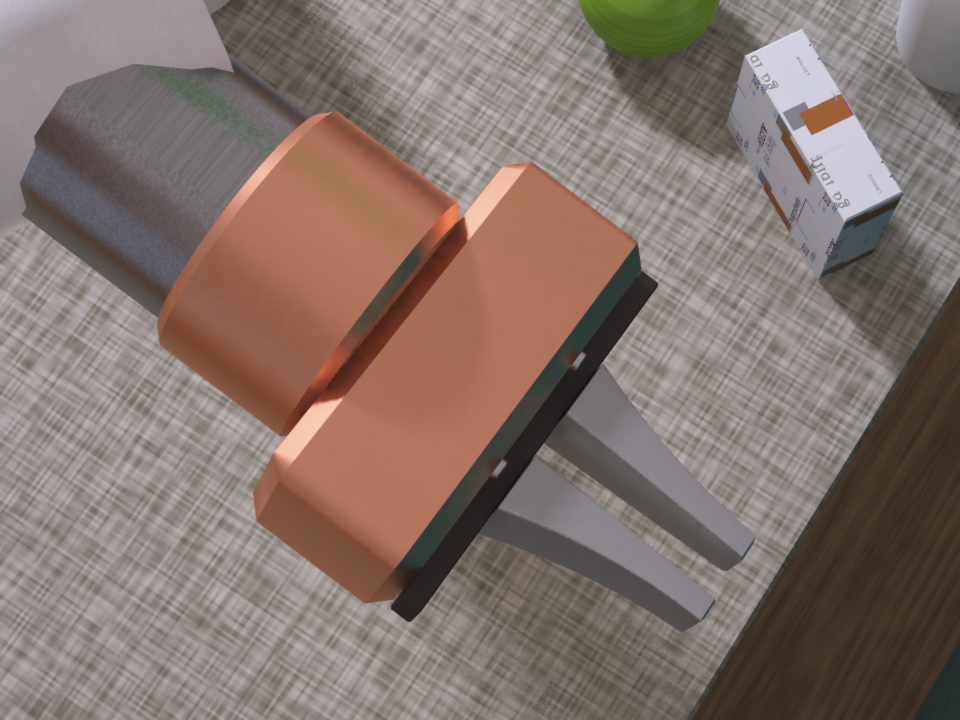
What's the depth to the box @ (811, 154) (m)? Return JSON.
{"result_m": 0.830}
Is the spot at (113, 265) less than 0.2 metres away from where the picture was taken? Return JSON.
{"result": false}
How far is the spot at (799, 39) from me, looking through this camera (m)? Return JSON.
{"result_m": 0.846}
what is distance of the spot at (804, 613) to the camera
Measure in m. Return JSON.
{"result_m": 1.525}
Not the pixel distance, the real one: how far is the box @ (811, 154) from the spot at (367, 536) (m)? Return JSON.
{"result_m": 0.431}
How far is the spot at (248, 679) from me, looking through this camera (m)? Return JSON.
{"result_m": 0.840}
